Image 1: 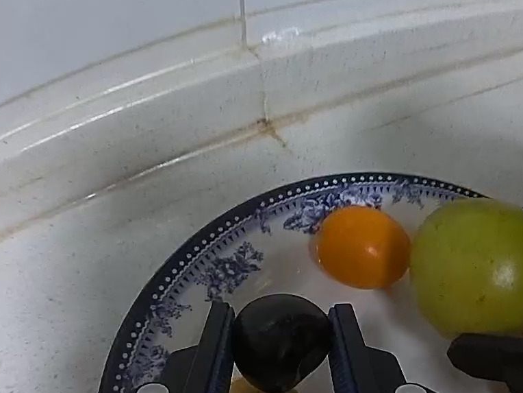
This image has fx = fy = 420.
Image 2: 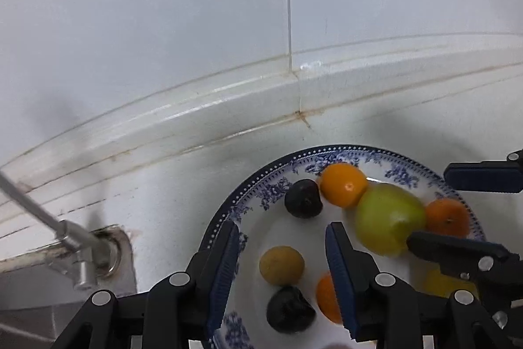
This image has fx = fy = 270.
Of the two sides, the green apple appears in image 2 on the right.
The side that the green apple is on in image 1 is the right.
